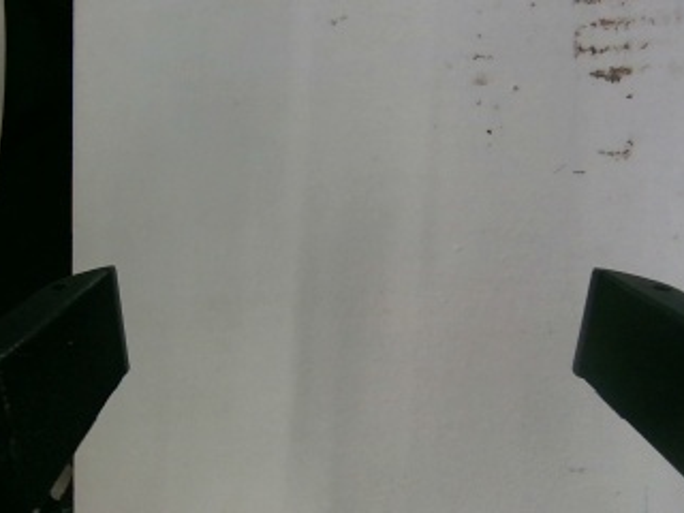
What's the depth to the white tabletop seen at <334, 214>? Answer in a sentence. The white tabletop seen at <334, 214> has a depth from the camera of 20.5 centimetres.
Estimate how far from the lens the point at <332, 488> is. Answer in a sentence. The z-distance from the camera to the point at <332, 488> is 20.4 centimetres.
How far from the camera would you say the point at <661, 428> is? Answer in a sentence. Along the camera's viewing axis, the point at <661, 428> is 8.2 centimetres out.
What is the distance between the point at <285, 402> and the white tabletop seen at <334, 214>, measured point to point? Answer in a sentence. The actual distance between the point at <285, 402> and the white tabletop seen at <334, 214> is close to 8.6 centimetres.
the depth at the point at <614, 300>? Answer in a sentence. The distance between the lens and the point at <614, 300> is 9.0 centimetres.
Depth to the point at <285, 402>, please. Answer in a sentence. Along the camera's viewing axis, the point at <285, 402> is 20.4 centimetres out.
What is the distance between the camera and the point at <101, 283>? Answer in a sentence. Measured from the camera, the point at <101, 283> is 8.2 centimetres away.
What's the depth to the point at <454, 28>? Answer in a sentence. From the lens, the point at <454, 28> is about 20.5 centimetres away.
